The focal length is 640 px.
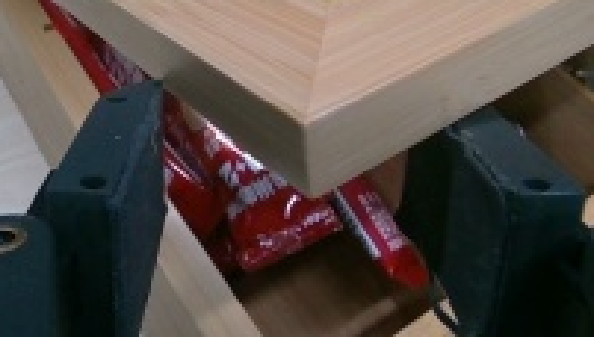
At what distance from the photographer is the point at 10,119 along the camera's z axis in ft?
0.877

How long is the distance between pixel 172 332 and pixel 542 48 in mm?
124

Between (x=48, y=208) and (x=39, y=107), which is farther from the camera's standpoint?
(x=39, y=107)

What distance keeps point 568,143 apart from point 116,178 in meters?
0.194

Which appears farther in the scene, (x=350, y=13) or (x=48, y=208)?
(x=350, y=13)

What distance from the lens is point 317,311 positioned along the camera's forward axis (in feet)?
0.766

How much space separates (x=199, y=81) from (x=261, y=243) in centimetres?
8.2

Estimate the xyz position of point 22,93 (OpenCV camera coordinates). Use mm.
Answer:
(-110, -30, 244)

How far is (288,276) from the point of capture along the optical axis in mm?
240

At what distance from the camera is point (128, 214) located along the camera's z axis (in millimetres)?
75

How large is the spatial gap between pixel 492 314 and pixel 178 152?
0.419ft

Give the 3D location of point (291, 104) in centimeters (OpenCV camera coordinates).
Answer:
(-0.1, -0.8, 7.6)

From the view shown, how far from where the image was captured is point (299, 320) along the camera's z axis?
0.756 feet

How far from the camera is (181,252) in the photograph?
16.1 cm

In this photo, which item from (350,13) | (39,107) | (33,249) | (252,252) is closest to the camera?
(33,249)

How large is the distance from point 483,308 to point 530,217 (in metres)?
0.013

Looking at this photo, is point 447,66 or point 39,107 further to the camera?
point 39,107

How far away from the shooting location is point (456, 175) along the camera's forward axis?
0.086m

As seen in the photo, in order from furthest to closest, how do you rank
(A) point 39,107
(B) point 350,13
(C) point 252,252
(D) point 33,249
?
(A) point 39,107, (C) point 252,252, (B) point 350,13, (D) point 33,249

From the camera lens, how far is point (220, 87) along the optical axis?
0.086m

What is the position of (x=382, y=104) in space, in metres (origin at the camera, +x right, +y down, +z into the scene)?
(0.010, -0.008, 0.080)

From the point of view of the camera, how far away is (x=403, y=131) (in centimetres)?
8.6

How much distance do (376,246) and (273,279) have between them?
0.061m
